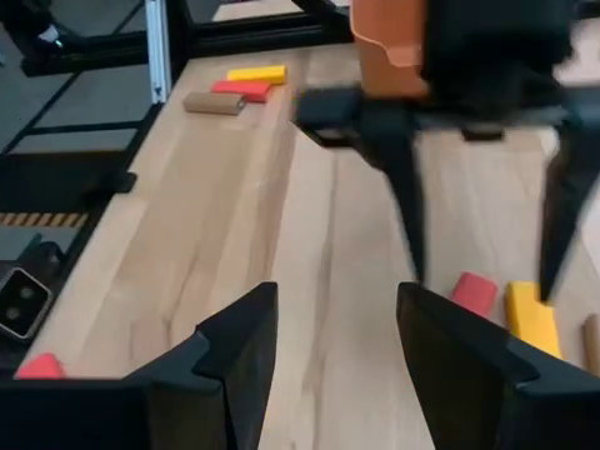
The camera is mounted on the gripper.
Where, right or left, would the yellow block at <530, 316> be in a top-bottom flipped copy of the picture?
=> right
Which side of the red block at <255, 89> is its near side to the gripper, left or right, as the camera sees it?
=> right
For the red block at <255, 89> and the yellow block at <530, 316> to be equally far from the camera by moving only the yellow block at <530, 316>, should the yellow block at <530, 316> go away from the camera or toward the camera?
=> away from the camera
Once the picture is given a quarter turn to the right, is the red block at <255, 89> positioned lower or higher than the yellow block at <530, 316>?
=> higher
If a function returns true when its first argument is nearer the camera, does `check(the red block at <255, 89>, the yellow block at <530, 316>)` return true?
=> no
